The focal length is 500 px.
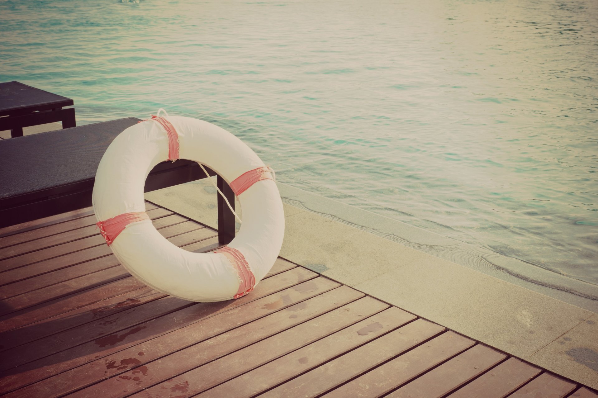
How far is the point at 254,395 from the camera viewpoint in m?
1.36

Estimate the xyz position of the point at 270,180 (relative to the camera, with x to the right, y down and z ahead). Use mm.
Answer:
(-109, -73, 1953)

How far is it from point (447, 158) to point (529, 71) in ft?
14.3

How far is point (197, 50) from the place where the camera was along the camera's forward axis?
9.97m

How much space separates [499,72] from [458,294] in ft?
23.2

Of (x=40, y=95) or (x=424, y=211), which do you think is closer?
(x=40, y=95)

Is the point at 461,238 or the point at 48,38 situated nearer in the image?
the point at 461,238

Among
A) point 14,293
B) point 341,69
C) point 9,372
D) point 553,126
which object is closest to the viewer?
point 9,372

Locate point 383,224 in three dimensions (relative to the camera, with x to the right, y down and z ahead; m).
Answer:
(0.44, 0.13, 2.64)

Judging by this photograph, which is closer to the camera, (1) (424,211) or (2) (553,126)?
(1) (424,211)

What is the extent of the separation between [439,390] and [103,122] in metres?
1.79

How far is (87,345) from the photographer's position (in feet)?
5.08

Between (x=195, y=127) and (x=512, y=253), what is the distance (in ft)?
6.80

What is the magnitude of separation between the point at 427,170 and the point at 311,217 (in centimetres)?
214

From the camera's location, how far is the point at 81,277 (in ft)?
6.26

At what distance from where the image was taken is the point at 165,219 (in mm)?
2402

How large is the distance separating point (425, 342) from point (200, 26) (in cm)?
1256

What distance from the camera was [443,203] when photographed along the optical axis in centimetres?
369

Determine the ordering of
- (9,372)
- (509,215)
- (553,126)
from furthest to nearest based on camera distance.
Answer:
(553,126) → (509,215) → (9,372)

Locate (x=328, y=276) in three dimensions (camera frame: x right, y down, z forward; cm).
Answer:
(11, 30, 197)

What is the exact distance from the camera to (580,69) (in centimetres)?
797

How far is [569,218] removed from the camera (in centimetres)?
359

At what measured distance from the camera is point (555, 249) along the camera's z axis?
10.2 feet
